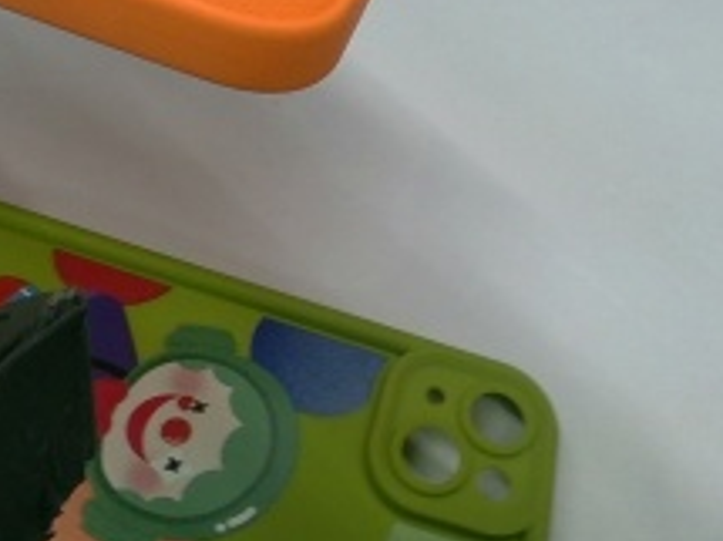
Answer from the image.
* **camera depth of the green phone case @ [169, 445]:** 14 centimetres
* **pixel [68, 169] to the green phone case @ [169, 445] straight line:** 9 centimetres
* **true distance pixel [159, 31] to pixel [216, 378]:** 8 centimetres
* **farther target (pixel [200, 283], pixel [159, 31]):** pixel [200, 283]
